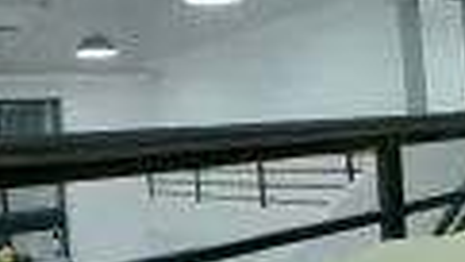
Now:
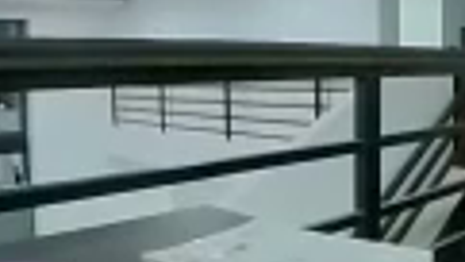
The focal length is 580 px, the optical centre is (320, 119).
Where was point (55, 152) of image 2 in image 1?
[94, 234]
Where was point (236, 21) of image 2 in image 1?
[261, 91]
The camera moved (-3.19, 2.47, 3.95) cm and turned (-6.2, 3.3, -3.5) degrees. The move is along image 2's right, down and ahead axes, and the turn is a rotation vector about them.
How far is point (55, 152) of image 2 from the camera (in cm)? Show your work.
In image 1: (94, 234)
Lens distortion: too large to triangulate
Estimated depth: about 725.8 cm
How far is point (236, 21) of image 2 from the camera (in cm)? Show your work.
In image 1: (261, 91)
Lens distortion: small
With the camera's turn undone = (261, 91) rotated by (6.2, -3.3, 3.5) degrees = (230, 22)
Shift in x = 230 - 236 = -6 px, too small to triangulate
Estimated depth: about 559.1 cm
